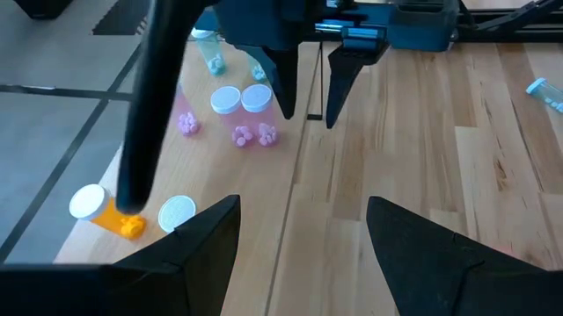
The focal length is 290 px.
What distance is there between the point at 353,283 and the point at 18,168? Give it in inches.
84.4
Less than 28 inches between the lens and the point at 413,162?
Yes
Where along the depth axis is the point at 18,168, counting from the camera? Give it in inches.
66.3
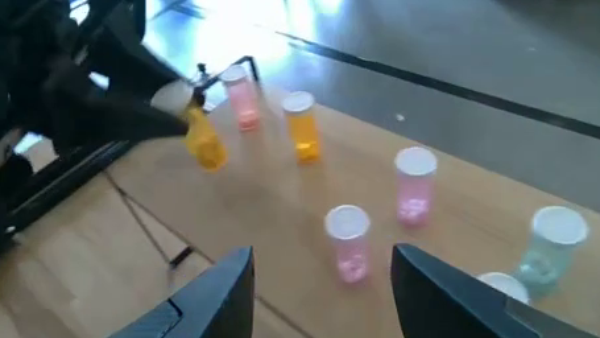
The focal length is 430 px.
What distance is there between the point at 586,69 and the point at 58,71? Give it in inches.
88.7
Less than 30 inches between the lens and the point at 534,114?
No
Where along the depth axis is the point at 194,17, counting from the camera? Give it in inches.
114.6
